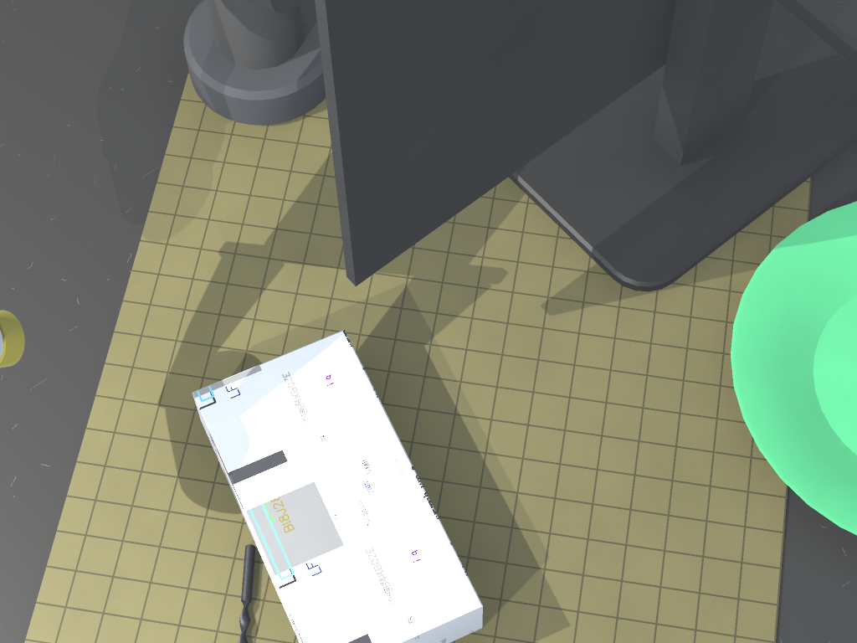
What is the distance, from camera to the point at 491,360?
1.03 meters

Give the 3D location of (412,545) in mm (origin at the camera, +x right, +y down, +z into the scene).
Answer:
(-9, 119, 935)

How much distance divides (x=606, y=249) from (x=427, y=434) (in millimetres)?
159

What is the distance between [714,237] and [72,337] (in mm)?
389

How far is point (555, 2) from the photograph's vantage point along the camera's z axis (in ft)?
2.89

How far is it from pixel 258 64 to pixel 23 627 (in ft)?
1.21

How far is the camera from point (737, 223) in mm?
1060

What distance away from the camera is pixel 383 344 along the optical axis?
3.397 feet

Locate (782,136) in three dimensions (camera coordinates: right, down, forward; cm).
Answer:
(22.0, -11.5, 108.9)

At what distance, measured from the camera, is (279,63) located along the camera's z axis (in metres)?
1.09

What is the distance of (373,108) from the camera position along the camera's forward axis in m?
0.83

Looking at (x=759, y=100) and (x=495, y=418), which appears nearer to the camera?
(x=495, y=418)

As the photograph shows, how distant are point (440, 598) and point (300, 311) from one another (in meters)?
0.21

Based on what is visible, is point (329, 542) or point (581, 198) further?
point (581, 198)

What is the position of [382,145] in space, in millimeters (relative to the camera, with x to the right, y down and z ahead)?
(-22, -87, 864)

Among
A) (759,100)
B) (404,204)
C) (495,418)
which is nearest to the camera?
(404,204)

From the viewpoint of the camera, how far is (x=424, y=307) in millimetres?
1047

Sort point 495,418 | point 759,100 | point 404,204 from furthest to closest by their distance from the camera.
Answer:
1. point 759,100
2. point 495,418
3. point 404,204

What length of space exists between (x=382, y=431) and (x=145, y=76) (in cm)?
31.7

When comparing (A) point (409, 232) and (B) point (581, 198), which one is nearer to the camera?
(A) point (409, 232)

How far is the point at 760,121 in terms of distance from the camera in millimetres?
1095

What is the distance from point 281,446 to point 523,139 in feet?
0.71

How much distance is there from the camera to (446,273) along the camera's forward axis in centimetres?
105.8
